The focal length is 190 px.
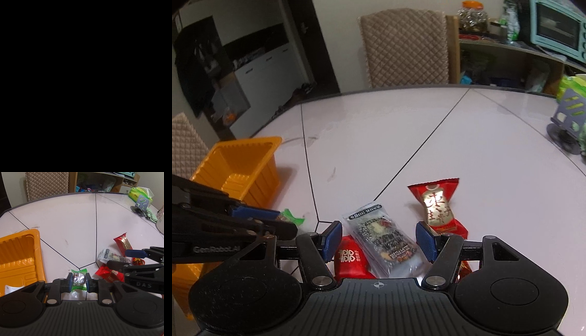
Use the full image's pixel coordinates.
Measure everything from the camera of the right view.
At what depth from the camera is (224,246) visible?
82 mm

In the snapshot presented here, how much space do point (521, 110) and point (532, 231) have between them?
272mm

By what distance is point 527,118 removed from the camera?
0.910 feet

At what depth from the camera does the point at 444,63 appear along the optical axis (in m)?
0.797

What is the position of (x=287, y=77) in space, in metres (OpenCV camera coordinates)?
(-1.308, -1.450, 2.251)

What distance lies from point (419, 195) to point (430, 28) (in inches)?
36.02

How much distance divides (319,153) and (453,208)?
22.4 cm

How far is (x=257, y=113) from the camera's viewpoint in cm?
186.3

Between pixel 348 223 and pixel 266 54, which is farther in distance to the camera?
pixel 266 54

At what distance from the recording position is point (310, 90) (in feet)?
8.614

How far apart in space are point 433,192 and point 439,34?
908 millimetres

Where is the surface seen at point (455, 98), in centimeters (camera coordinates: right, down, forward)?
(15.7, -16.6, 35.3)

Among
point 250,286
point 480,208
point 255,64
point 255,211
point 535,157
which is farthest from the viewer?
point 255,64

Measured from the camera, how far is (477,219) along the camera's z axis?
7.24 inches

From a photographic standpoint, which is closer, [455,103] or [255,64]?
[455,103]

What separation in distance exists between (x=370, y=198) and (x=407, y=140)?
11.2cm

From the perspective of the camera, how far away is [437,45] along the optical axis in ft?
2.426

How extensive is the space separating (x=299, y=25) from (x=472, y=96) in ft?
10.047

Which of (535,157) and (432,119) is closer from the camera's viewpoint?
(535,157)

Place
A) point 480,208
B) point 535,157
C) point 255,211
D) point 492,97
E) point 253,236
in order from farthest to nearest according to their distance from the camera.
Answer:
point 492,97
point 535,157
point 480,208
point 255,211
point 253,236

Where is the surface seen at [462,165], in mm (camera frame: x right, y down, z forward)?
(109, -18, 236)

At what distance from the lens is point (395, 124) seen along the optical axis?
32.2cm

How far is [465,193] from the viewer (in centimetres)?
20.9
